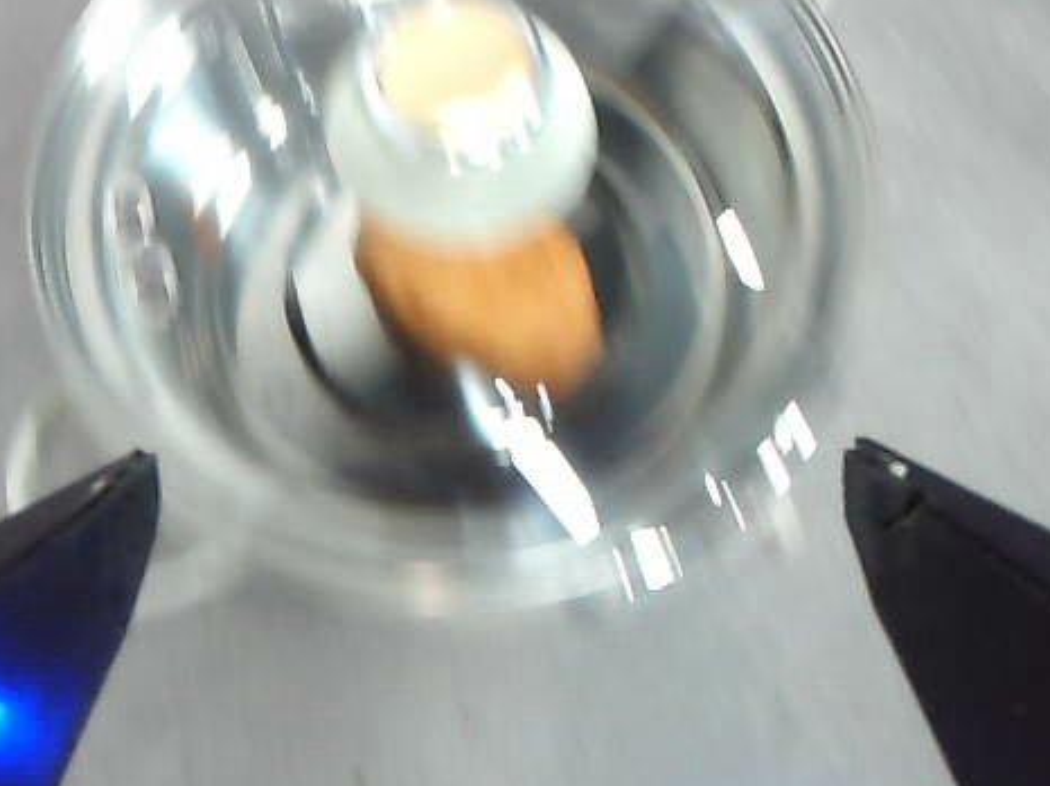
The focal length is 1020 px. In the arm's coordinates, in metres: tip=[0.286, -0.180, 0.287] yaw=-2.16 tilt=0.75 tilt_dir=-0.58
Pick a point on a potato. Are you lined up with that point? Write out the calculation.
Potato: at (483, 300)
Where the gripper would land if lowered vertically: (514, 589)
Error right in the image ≈ -0.009 m
Error up in the image ≈ 0.095 m
Image right, in the arm's axes = (cos(yaw), sin(yaw)) = (cos(-2.16), sin(-2.16)) = (-0.556, -0.831)
Image up, in the arm's axes = (-sin(yaw), cos(yaw)) = (0.831, -0.556)
Move = error right * image right + error up * image up = -0.009 * (-0.556, -0.831) + 0.095 * (0.831, -0.556) = (0.084, -0.045) m
Goal = tip + move = (0.286, -0.180) + (0.084, -0.045) = (0.370, -0.225) m
Distance to move = sqrt(0.084^2 + (-0.045)^2) = 0.095 m
Lined up (within 0.02 m)? 0.095 >= 0.02, so no
